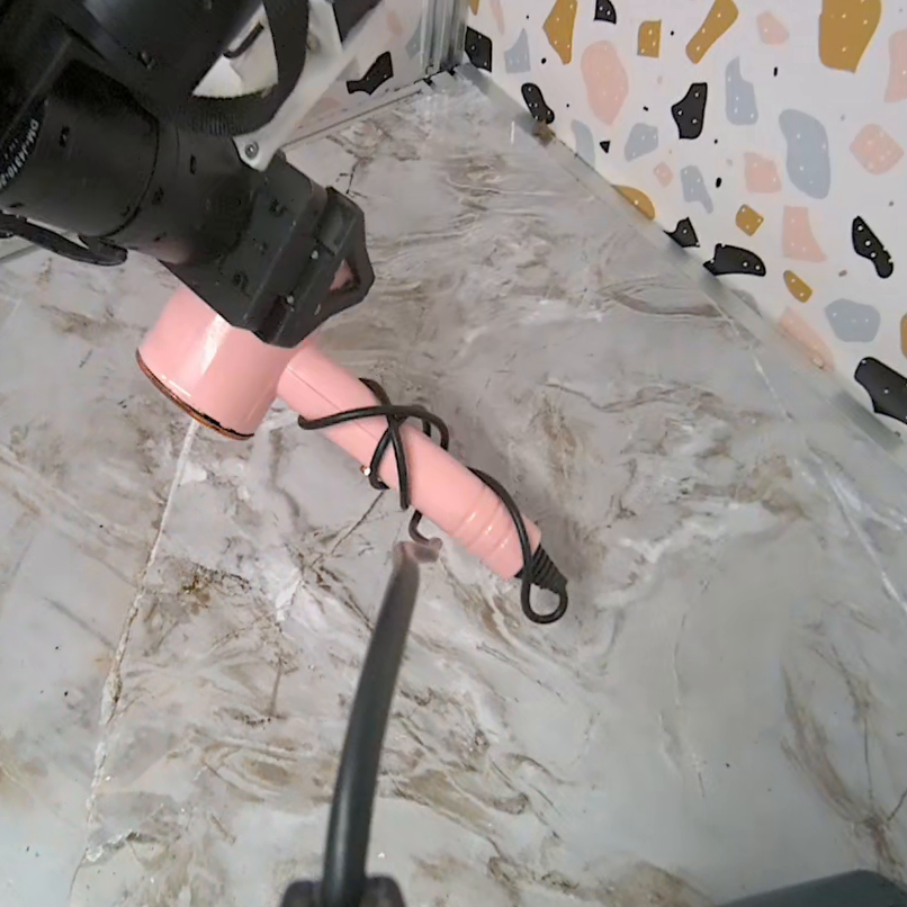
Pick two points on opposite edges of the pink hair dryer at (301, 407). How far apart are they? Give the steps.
Physical size ≈ 25.0 cm
Opposite edges: (158, 322), (546, 553)
Size in pixels = √((546 - 158)² + (553 - 322)²) = 452 px
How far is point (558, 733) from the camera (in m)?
0.433
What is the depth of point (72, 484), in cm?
51.6
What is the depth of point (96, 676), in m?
0.448
